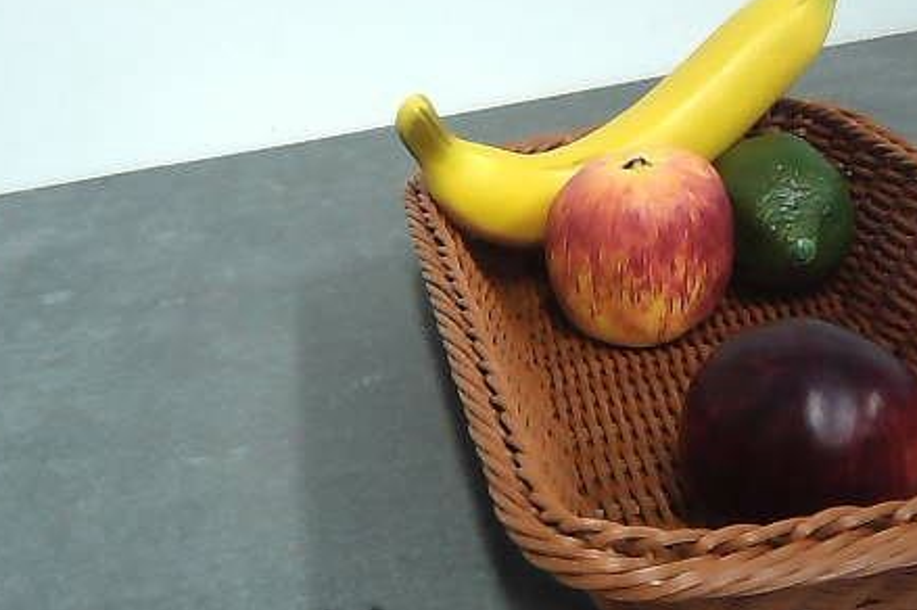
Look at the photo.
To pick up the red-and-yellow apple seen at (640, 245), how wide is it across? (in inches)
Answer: Close to 2.7 in.
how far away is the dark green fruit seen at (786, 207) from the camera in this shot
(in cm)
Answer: Roughly 36.0 cm from the viewpoint.
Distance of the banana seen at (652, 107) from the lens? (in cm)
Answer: Roughly 40.6 cm from the viewpoint.
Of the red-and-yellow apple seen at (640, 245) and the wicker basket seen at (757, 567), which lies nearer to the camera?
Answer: The wicker basket.
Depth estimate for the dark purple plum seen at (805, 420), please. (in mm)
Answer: Approximately 243 mm.
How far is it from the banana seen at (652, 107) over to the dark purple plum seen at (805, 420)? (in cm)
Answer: Around 21.0 cm.
